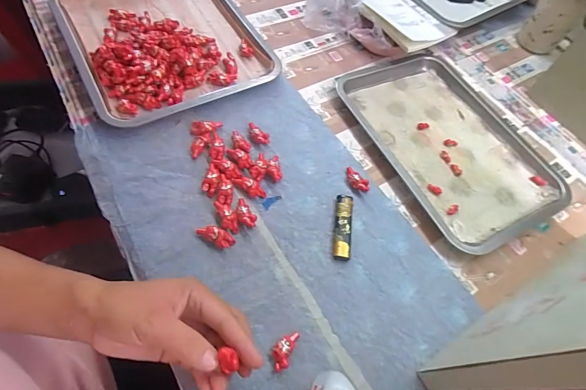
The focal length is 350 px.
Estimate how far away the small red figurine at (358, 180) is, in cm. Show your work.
Opposite edges: (345, 172), (369, 190)
Actual span ≈ 3.9 cm
Span in pixels = sqrt((369 - 345)^2 + (190 - 172)^2) = 30 px
Distance = focal length * actual span / span in pixels = 350 * 3.9 / 30 = 45.5 cm
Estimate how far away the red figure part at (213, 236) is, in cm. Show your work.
Opposite edges: (199, 228), (232, 246)
Actual span ≈ 4.1 cm
Span in pixels = sqrt((232 - 199)^2 + (246 - 228)^2) = 38 px
Distance = focal length * actual span / span in pixels = 350 * 4.1 / 38 = 37.8 cm
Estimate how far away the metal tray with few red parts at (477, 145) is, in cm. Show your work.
Opposite edges: (376, 63), (511, 241)
Actual span ≈ 32.5 cm
Span in pixels = sqrt((511 - 376)^2 + (241 - 63)^2) = 223 px
Distance = focal length * actual span / span in pixels = 350 * 32.5 / 223 = 51.0 cm
